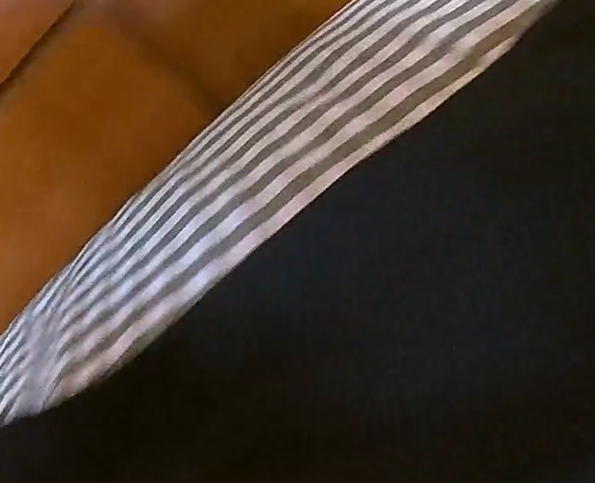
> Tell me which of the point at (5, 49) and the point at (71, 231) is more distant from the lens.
point at (71, 231)
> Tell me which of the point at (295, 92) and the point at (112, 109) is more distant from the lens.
point at (112, 109)
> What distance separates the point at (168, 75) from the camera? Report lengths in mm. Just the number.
510
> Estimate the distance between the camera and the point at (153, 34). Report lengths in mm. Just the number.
491
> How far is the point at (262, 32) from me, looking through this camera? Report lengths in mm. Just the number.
523
